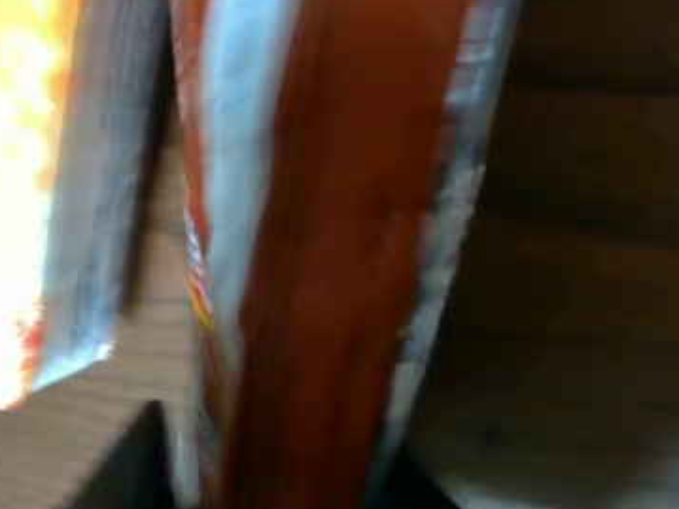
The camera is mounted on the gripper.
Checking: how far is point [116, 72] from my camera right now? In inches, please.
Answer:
2.9 inches.
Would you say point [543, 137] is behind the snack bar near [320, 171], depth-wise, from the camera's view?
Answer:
Yep.
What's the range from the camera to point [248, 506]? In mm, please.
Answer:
65 millimeters.
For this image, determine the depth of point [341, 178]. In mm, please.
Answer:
58 millimeters.
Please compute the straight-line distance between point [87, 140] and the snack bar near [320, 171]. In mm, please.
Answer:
34 millimeters.
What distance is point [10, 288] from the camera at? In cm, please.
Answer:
7.4 centimeters.
